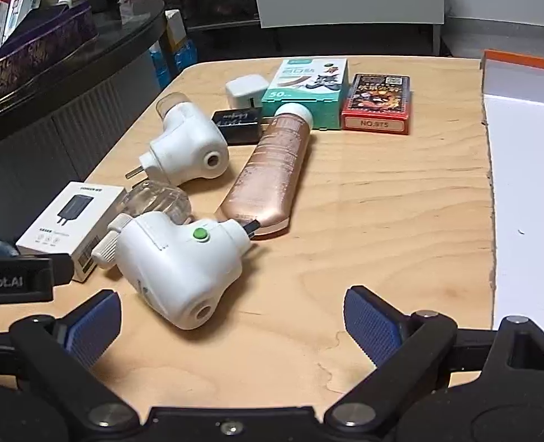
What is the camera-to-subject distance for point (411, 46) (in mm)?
1400

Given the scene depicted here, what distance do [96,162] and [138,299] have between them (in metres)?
0.41

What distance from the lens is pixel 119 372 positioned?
0.21 m

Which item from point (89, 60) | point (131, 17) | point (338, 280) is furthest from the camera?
point (131, 17)

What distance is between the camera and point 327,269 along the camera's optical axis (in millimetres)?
244

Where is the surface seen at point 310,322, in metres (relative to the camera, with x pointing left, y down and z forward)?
(-0.021, 0.054, 0.219)

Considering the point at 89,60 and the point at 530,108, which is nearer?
the point at 530,108

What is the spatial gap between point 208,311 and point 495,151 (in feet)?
0.83

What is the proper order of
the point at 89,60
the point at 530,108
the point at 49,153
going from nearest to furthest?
the point at 530,108, the point at 89,60, the point at 49,153

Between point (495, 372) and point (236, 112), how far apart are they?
32.9cm

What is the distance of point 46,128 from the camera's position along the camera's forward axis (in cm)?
49.3

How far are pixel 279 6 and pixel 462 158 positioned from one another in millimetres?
1088

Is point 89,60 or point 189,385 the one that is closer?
point 189,385

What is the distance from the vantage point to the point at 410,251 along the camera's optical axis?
244 millimetres

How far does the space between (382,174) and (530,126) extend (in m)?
0.16

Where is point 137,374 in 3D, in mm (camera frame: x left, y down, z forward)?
(70, 83, 205)

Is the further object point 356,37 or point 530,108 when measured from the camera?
point 356,37

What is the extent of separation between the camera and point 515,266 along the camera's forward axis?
8.61 inches

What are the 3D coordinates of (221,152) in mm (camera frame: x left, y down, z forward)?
(37, -51, 304)

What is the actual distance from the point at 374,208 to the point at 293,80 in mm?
164

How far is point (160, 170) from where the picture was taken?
0.981ft

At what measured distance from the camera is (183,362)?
8.22 inches

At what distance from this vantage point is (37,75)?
0.45 metres
